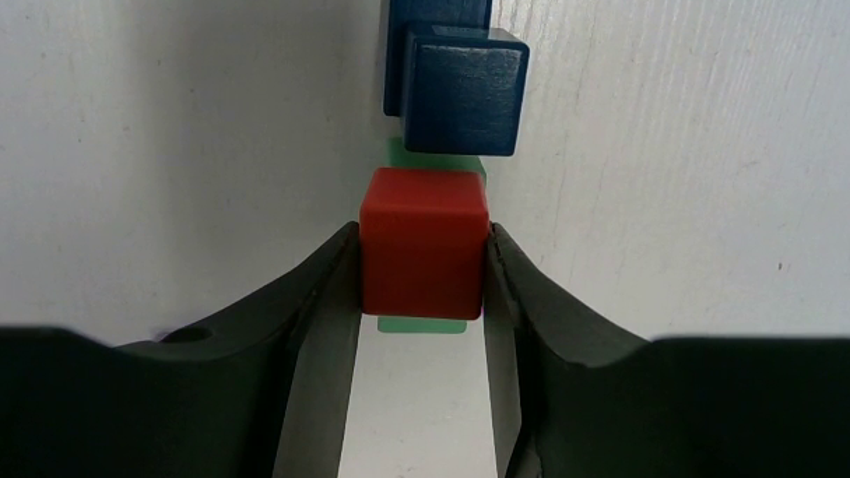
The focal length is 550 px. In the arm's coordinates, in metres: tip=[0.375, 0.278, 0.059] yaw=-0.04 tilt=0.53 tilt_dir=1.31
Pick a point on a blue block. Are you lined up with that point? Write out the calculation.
Blue block: at (464, 74)
Going straight down, the gripper lands at: (424, 235)
Gap right in the image ≈ 0.010 m
Gap up in the image ≈ 0.043 m
Image right, in the arm's axes = (cos(yaw), sin(yaw)) = (cos(-0.04), sin(-0.04)) = (0.999, -0.040)
Image up, in the arm's axes = (-sin(yaw), cos(yaw)) = (0.040, 0.999)
Move = gap right × image right + gap up × image up = 0.010 × (0.999, -0.040) + 0.043 × (0.040, 0.999) = (0.012, 0.043) m
Goal = tip + move = (0.375, 0.278) + (0.012, 0.043) = (0.387, 0.321) m
Length of the move = √(0.012² + 0.043²) = 0.045 m
Lined up (within 0.02 m)? 0.045 ≥ 0.02, so no
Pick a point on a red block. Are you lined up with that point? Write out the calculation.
Red block: at (424, 218)
Going straight down, the gripper lands at: (424, 235)
Gap right in the image ≈ -0.001 m
Gap up in the image ≈ 0.012 m
Image right, in the arm's axes = (cos(yaw), sin(yaw)) = (cos(-0.04), sin(-0.04)) = (0.999, -0.040)
Image up, in the arm's axes = (-sin(yaw), cos(yaw)) = (0.040, 0.999)
Move = gap right × image right + gap up × image up = -0.001 × (0.999, -0.040) + 0.012 × (0.040, 0.999) = (-0.001, 0.012) m
Goal = tip + move = (0.375, 0.278) + (-0.001, 0.012) = (0.374, 0.290) m
Length of the move = √((-0.001)² + 0.012²) = 0.012 m
Lined up (within 0.02 m)? 0.012 < 0.02, so yes
